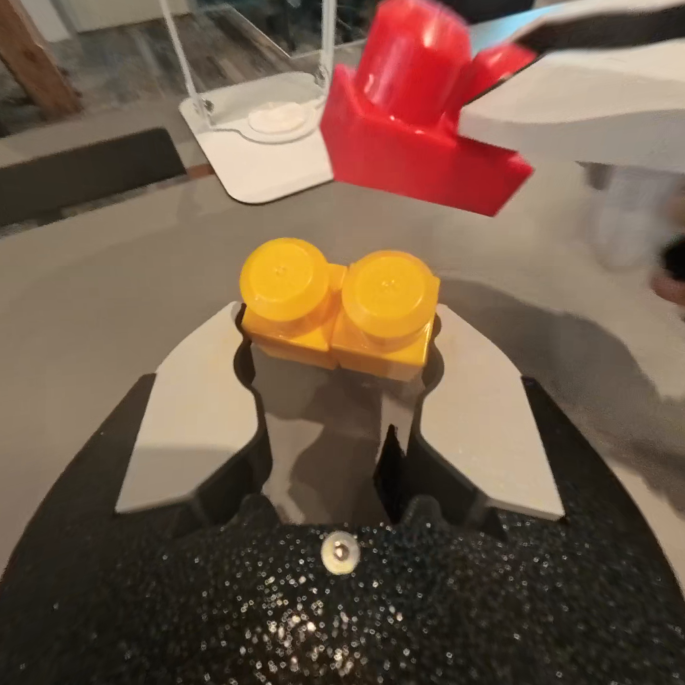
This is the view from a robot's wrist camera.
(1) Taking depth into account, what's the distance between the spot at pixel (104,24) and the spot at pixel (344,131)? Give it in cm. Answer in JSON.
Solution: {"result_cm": 384.5}
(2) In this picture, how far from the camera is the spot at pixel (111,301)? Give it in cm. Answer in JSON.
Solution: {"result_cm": 22.2}
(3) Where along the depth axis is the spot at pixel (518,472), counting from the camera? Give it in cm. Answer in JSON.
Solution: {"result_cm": 6.7}
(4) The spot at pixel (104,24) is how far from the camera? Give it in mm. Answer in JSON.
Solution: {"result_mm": 2390}
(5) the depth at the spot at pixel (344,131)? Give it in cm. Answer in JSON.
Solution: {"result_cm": 8.5}
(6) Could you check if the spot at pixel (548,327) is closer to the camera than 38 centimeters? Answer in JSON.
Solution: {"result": true}
